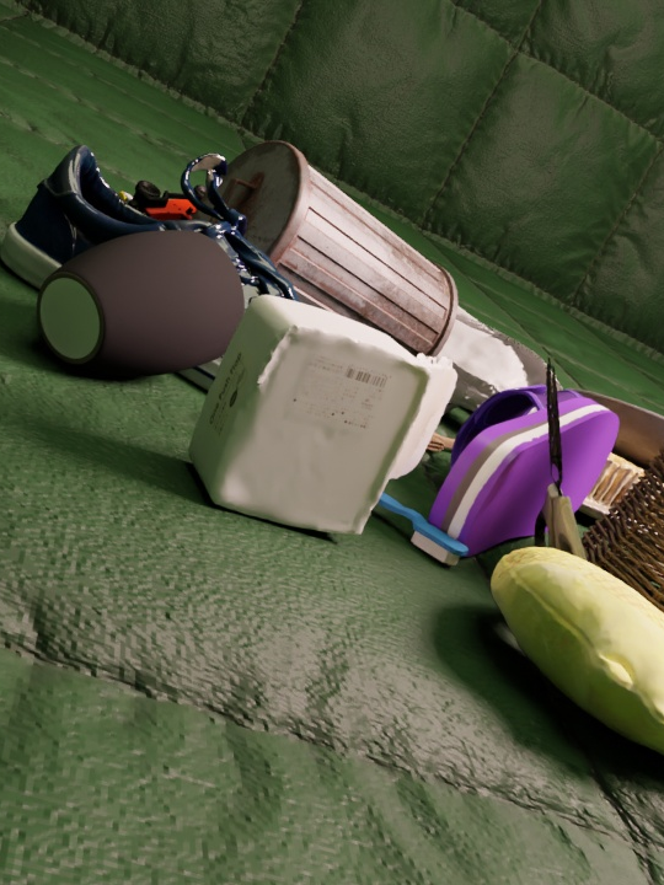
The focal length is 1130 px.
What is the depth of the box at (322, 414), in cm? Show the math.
Edge pixels: (212, 382), (415, 467)
Real size across the line of sight ≈ 12.1 cm
Size in the image = sqrt((415 - 212)^2 + (467 - 382)^2) = 220 px
Depth = focal length * real size / size in the image = 1130 * 12.1 / 220 = 62.1 cm
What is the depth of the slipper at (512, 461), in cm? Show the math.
Edge pixels: (561, 390), (477, 556)
Real size across the line of sight ≈ 13.3 cm
Size in the image = sqrt((561 - 477)^2 + (556 - 390)^2) = 186 px
Depth = focal length * real size / size in the image = 1130 * 13.3 / 186 = 80.8 cm
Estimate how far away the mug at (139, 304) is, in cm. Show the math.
Edge pixels: (37, 304), (244, 304)
Real size across the line of sight ≈ 12.2 cm
Size in the image = 244 - 37 = 207 px
Depth = focal length * real size / size in the image = 1130 * 12.2 / 207 = 66.6 cm
